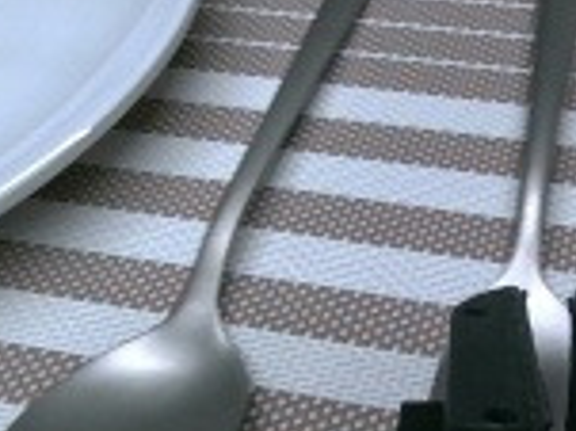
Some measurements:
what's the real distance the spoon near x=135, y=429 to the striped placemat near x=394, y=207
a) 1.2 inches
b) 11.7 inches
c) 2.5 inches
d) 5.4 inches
c
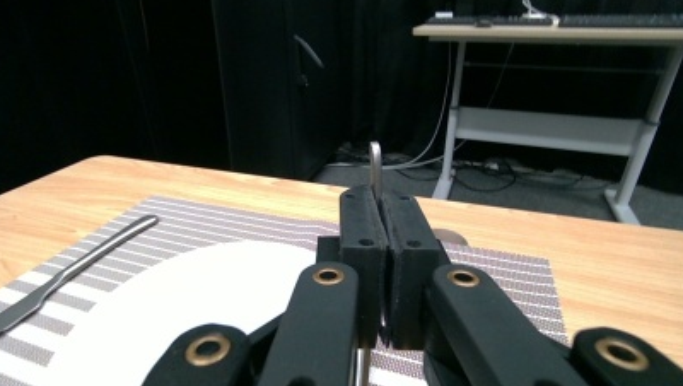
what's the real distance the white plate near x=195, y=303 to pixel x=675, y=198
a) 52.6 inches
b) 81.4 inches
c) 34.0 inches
b
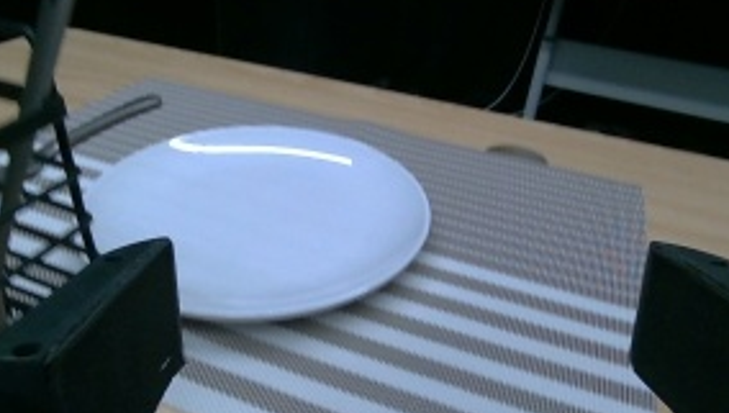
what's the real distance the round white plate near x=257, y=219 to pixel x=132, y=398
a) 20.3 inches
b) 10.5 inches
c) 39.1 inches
b
